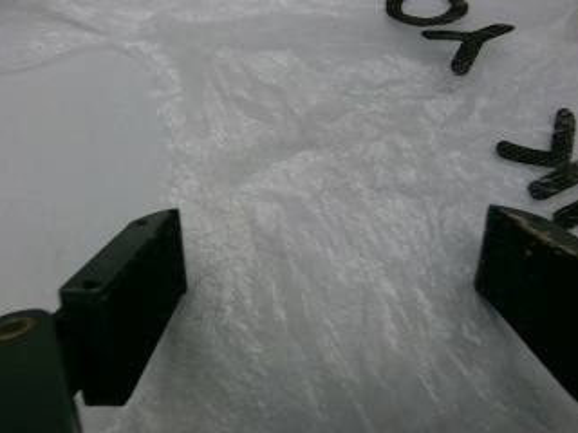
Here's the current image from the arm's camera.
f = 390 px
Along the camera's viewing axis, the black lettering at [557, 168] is 0.14 m out.
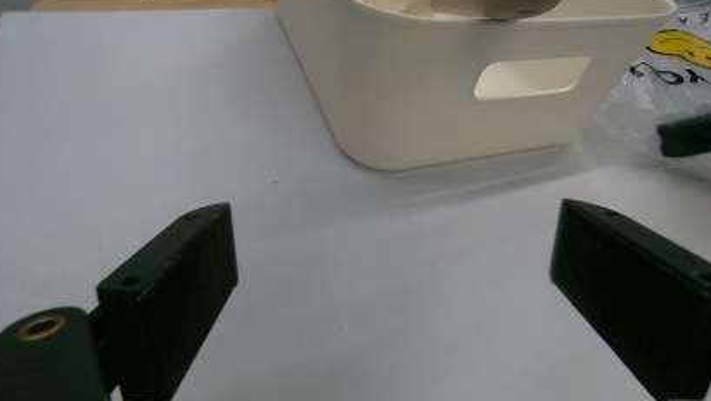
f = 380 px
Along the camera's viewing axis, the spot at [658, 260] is 0.07 m out.
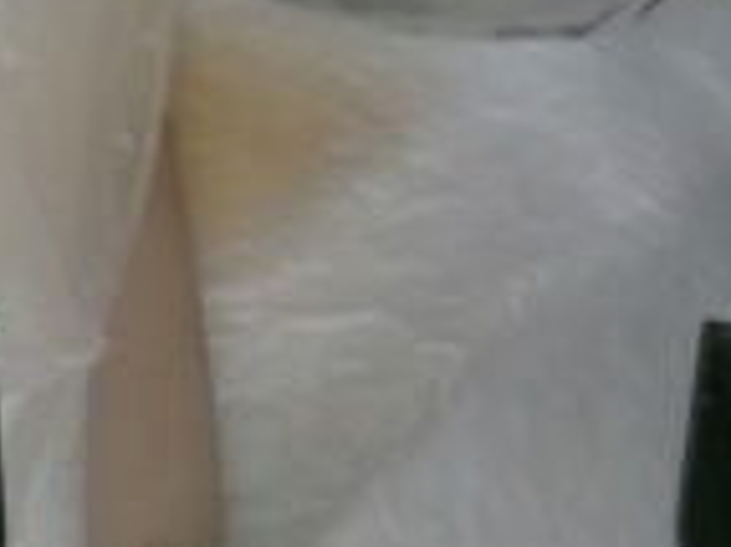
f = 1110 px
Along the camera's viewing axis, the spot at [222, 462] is 0.20 m out.
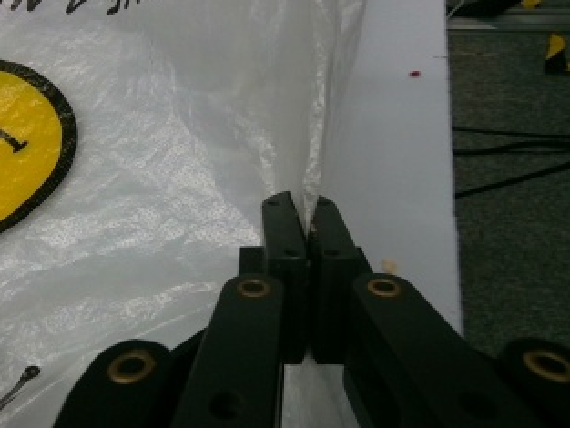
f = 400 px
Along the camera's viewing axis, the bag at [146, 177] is 0.14 m out.
